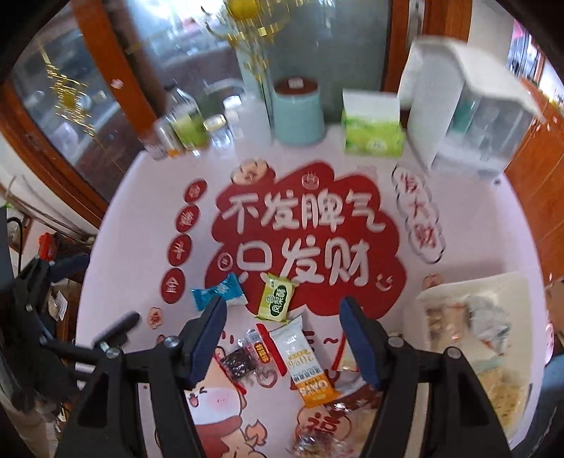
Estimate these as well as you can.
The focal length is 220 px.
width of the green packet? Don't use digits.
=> forty millimetres
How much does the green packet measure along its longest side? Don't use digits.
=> sixty-three millimetres
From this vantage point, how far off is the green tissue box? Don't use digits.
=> three hundred fifty-eight millimetres
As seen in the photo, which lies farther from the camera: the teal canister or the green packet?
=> the teal canister
